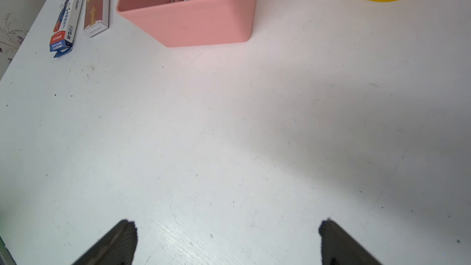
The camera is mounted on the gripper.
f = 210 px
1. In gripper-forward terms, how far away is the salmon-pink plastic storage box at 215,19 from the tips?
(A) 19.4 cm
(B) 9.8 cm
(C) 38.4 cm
(A) 19.4 cm
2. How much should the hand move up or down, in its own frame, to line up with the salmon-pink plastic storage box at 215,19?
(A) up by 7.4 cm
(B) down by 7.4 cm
(A) up by 7.4 cm
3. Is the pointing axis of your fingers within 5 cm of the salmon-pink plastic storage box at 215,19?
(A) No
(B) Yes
(A) No
